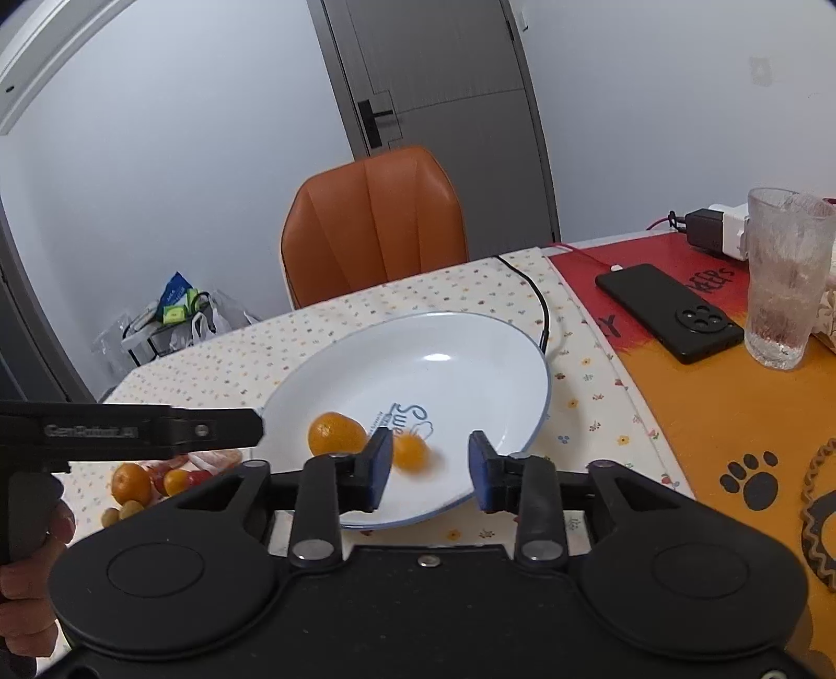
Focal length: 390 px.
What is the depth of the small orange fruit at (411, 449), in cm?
25.1
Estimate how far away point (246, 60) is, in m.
1.340
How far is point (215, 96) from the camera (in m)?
1.410
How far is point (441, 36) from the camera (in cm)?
136.1
